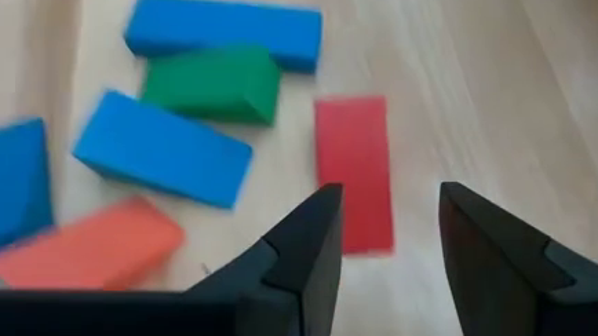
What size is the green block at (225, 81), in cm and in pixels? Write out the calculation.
Real span ≈ 6.1 cm
Edge pixels: (147, 73), (279, 88)
Span in the image = √((279 − 147)² + (88 − 73)²) = 133 px
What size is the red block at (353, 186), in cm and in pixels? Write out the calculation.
Real span ≈ 6.1 cm
Edge pixels: (348, 99), (358, 252)
Span in the image = √((358 − 348)² + (252 − 99)²) = 153 px
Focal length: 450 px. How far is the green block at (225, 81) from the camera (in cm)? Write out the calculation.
Depth = focal length × real span ÷ span in the image = 450 × 6.1 ÷ 133 = 20.6 cm
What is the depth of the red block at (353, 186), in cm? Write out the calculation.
Depth = focal length × real span ÷ span in the image = 450 × 6.1 ÷ 153 = 17.9 cm
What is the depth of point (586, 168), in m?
0.204
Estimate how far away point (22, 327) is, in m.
0.036
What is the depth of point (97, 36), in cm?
21.9
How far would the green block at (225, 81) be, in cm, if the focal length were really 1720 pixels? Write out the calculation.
Depth = focal length × real span ÷ span in the image = 1720 × 6.1 ÷ 133 = 78.9 cm
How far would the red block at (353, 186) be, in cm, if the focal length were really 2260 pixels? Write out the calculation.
Depth = focal length × real span ÷ span in the image = 2260 × 6.1 ÷ 153 = 90.1 cm
